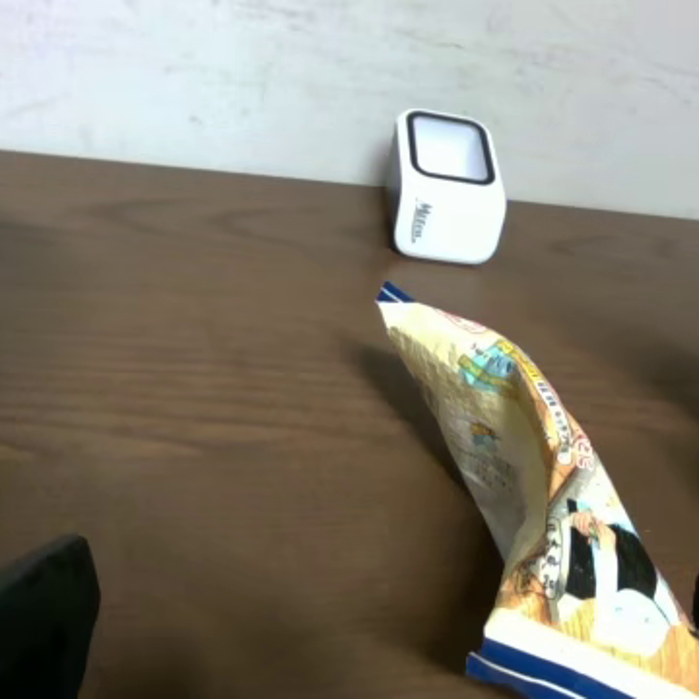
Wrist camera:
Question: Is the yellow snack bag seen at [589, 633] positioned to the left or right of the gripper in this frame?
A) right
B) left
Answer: A

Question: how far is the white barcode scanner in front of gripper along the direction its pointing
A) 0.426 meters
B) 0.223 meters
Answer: A

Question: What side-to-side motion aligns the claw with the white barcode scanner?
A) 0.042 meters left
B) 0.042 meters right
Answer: B

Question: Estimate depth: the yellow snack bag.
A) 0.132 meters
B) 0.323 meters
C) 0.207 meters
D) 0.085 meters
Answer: C

